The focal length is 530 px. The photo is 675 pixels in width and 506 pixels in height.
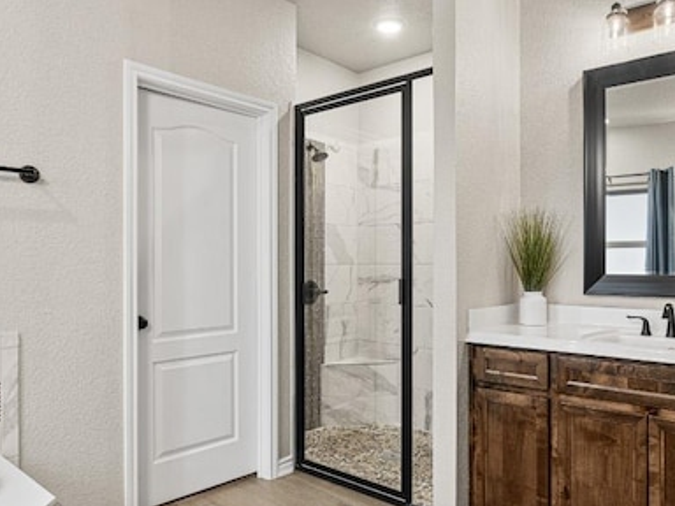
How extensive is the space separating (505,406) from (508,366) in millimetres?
174

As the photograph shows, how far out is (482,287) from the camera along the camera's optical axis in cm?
247

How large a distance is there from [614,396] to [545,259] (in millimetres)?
807

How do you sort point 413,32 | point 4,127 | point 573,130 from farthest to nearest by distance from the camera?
point 413,32 > point 573,130 > point 4,127

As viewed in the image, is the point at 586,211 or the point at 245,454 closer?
the point at 586,211

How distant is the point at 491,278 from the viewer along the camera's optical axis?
2.54 m

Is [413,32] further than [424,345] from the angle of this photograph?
Yes

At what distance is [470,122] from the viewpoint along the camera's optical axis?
2415 mm

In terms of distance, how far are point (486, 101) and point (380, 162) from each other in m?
0.67

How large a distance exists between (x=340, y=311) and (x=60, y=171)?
5.11 feet

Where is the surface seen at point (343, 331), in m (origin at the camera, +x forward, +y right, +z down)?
(3.15, 0.05, 0.46)

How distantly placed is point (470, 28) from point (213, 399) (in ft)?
7.49

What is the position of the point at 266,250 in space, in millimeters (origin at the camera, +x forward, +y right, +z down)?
(3097, -387, -13)

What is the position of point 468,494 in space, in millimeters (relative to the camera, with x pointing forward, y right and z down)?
(2360, 602, 1103)

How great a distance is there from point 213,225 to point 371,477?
5.23 ft

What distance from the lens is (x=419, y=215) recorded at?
278cm

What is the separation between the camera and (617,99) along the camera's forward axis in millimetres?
2475

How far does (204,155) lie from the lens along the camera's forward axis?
2.92 meters

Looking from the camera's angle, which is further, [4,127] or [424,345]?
[424,345]

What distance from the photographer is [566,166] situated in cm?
264

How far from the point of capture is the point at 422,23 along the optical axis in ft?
11.3

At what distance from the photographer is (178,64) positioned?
2742 mm

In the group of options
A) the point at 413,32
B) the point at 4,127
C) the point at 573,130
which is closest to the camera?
the point at 4,127
